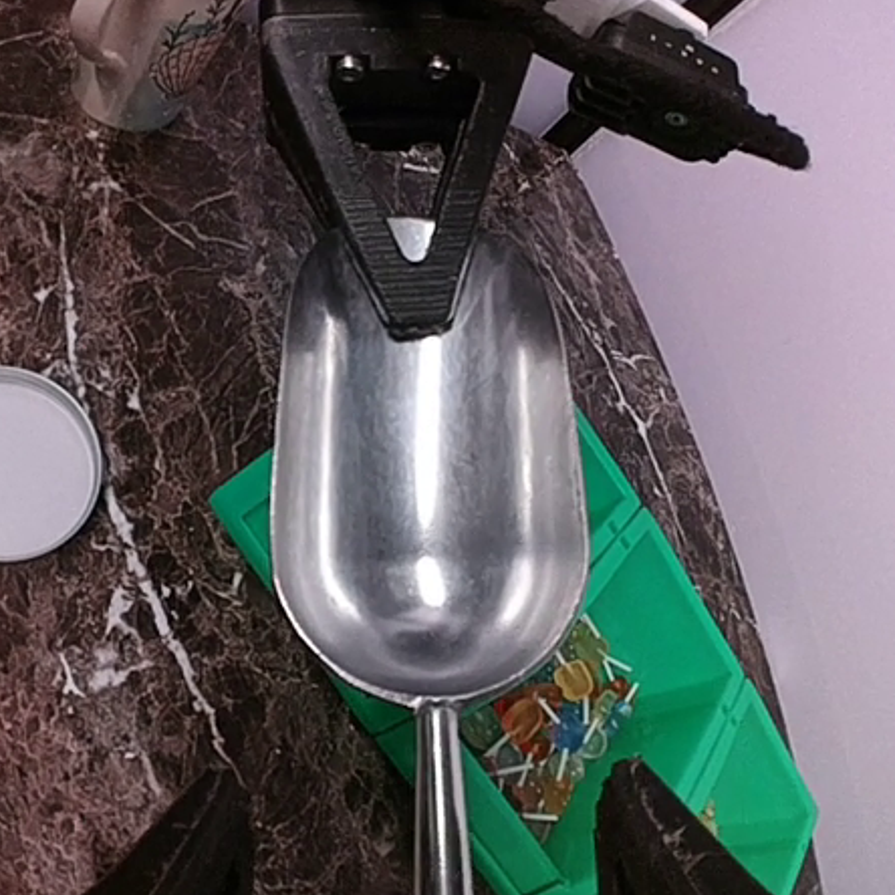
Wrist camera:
how much to move the arm left or right and up or down so it lines up with the metal scoop
(Unit: cm)
Answer: right by 0.1 cm, up by 0.5 cm
What's the remaining forward stroke to the metal scoop?
A. 6.4 cm
B. 10.0 cm
Answer: A
